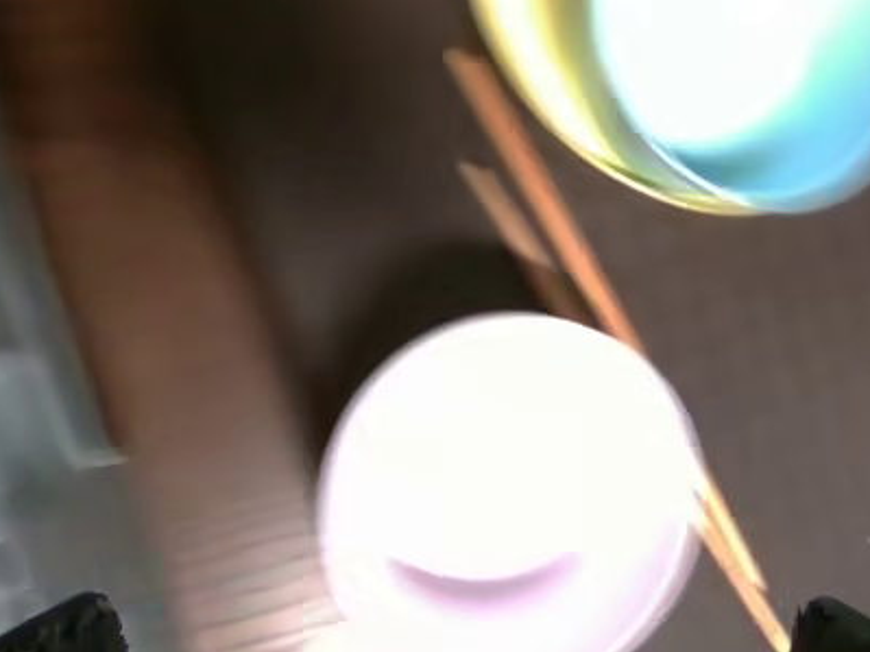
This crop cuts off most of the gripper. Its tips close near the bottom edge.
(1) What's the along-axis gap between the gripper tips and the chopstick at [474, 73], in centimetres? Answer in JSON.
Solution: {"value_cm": 20.9}
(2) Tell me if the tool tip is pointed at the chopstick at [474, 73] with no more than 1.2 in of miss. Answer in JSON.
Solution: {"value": false}
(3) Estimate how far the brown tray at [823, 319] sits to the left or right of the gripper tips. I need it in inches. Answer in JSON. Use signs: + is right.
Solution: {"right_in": 6.2}
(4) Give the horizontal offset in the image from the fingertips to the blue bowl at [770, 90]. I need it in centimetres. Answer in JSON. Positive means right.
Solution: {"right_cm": 12.9}
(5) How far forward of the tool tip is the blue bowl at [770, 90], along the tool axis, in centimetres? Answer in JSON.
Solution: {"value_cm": 23.4}
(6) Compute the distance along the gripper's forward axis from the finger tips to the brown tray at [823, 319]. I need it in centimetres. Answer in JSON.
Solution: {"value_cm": 21.0}
